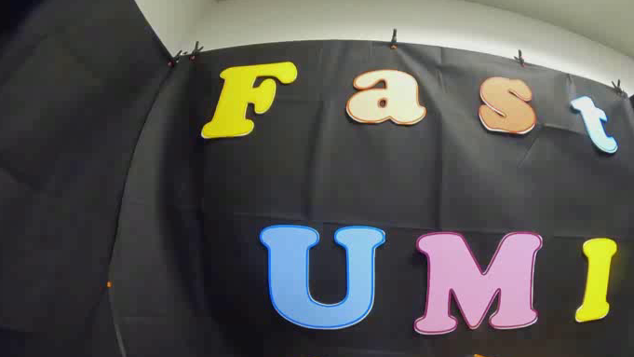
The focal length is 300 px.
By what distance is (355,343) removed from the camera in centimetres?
67.9

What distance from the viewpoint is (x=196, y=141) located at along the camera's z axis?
932 millimetres

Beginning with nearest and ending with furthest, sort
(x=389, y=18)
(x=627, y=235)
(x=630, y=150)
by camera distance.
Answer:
1. (x=627, y=235)
2. (x=630, y=150)
3. (x=389, y=18)

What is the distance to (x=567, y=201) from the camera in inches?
24.89

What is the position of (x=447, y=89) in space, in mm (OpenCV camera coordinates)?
(377, -327, 818)

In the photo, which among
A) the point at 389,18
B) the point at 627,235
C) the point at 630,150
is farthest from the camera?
the point at 389,18

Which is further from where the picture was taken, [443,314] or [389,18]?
[389,18]

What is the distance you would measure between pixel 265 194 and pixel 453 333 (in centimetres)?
67.3

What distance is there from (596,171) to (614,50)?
4.855 feet

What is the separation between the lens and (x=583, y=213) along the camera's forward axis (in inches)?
23.94

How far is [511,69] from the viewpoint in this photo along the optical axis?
808 mm

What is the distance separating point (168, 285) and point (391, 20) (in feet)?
4.79

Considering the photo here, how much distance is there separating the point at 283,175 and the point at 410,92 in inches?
18.03

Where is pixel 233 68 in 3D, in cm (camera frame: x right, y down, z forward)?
(-32.2, -44.8, 98.4)

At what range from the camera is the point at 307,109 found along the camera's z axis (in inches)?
34.50

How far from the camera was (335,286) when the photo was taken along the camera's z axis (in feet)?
2.38

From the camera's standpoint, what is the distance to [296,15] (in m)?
1.26

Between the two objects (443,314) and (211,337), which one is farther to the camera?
(211,337)

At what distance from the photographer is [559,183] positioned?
0.65 meters

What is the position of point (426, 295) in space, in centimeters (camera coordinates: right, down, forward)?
(27.1, 33.7, 66.7)

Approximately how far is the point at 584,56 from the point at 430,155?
1344mm

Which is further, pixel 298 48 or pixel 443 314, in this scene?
pixel 298 48

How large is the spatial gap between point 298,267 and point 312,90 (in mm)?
583
